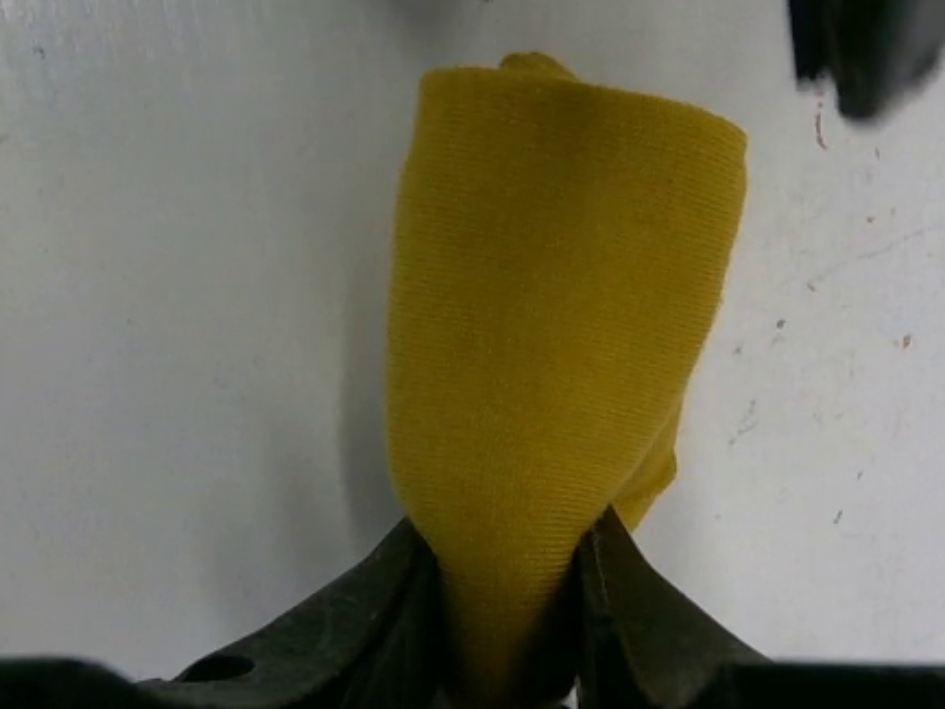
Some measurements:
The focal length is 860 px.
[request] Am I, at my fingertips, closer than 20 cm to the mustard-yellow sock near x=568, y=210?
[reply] Yes.
